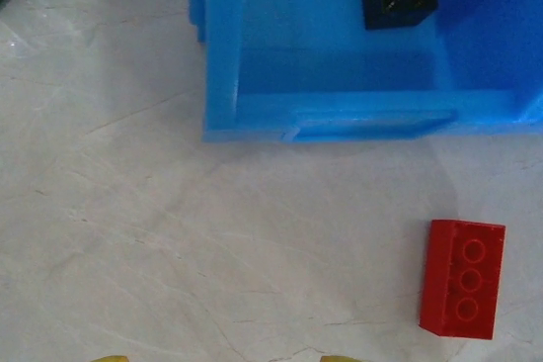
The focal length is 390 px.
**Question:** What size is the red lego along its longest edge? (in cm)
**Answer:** 6.3 cm

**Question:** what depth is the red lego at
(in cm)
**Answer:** 21.2 cm

